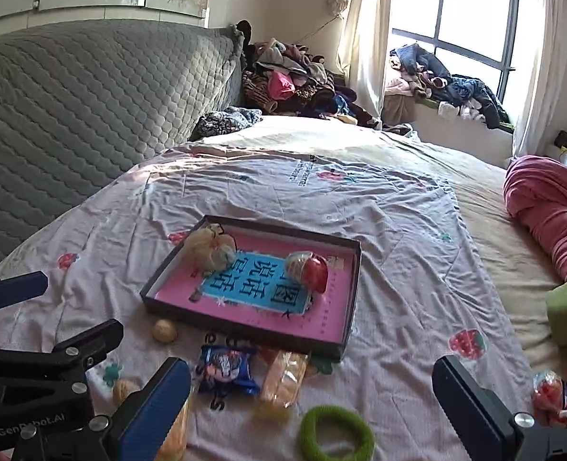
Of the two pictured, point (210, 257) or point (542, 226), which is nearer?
point (210, 257)

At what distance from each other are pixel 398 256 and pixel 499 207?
0.583 metres

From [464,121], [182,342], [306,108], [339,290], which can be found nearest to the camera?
[182,342]

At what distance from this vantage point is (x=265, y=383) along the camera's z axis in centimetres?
28.6

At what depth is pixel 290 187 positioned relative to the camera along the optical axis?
28.50 inches

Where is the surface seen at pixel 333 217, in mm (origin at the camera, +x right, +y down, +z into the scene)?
(105, -29, 611)

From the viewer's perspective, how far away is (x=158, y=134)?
2.984 ft

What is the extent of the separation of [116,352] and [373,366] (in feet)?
1.121

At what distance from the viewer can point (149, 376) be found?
0.298 meters

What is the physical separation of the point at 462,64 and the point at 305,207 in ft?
9.022

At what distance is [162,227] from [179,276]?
0.170 m

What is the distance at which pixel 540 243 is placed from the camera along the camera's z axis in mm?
581

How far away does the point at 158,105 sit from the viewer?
34.52 inches

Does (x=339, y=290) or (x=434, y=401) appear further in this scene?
(x=339, y=290)

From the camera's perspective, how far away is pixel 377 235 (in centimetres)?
55.8

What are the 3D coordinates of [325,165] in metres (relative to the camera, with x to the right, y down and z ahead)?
(0.125, -0.203, 0.880)

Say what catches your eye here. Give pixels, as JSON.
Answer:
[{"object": "small red-and-white wrapped sweet", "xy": [555, 396]}]

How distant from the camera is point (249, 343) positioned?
0.355 meters
